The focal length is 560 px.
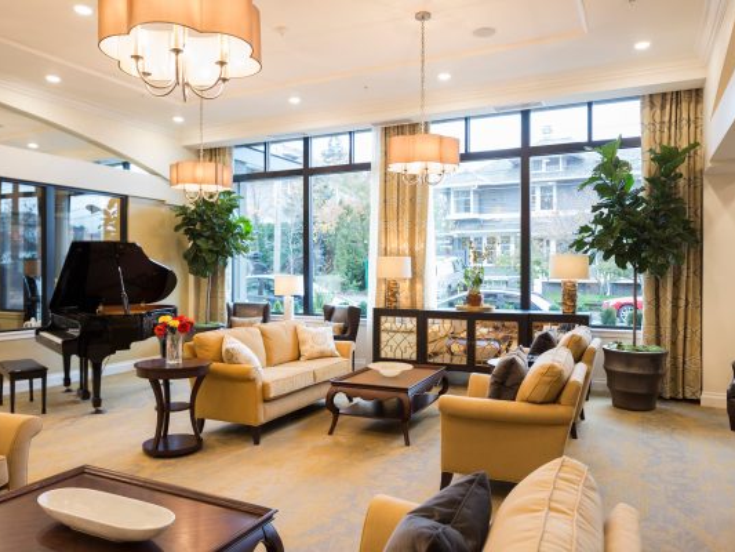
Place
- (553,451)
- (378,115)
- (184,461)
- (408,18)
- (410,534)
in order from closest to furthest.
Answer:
(410,534) < (553,451) < (184,461) < (408,18) < (378,115)

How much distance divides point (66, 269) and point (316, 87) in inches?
138

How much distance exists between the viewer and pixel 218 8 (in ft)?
9.04

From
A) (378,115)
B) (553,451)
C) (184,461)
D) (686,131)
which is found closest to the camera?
(553,451)

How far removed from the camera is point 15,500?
7.64ft

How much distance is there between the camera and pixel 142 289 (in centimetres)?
658

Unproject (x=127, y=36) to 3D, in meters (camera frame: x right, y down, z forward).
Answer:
(-1.30, -1.30, 3.06)

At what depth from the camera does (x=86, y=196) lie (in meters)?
7.57

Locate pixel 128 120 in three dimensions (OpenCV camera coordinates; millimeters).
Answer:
(-3371, -2193, 7957)

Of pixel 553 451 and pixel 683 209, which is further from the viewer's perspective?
pixel 683 209

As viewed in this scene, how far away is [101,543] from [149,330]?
3956 millimetres

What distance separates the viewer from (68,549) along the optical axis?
6.29ft

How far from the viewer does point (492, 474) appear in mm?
3448

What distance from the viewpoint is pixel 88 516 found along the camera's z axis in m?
2.05

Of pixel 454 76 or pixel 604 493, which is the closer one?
pixel 604 493

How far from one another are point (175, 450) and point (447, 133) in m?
5.26

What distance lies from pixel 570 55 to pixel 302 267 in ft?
15.2

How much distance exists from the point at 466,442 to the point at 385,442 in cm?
128

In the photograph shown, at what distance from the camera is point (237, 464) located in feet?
13.5

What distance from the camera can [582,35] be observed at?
527 cm

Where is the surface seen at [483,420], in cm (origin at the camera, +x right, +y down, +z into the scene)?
(71, 88, 343)

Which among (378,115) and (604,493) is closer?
(604,493)

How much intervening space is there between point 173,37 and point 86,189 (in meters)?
5.07
